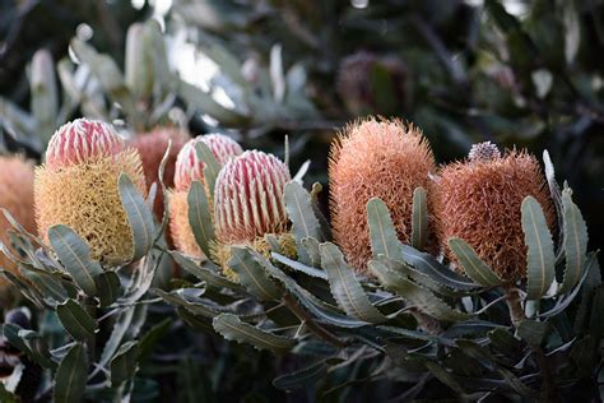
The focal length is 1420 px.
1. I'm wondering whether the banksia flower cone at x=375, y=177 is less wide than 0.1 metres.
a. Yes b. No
a
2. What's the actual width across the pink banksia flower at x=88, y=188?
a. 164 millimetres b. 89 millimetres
b
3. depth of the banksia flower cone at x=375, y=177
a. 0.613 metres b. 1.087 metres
b
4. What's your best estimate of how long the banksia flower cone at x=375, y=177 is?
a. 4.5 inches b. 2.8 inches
a
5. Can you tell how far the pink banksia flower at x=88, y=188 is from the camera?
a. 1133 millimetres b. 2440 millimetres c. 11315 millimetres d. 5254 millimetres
a
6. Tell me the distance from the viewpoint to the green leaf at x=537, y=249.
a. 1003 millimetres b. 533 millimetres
a
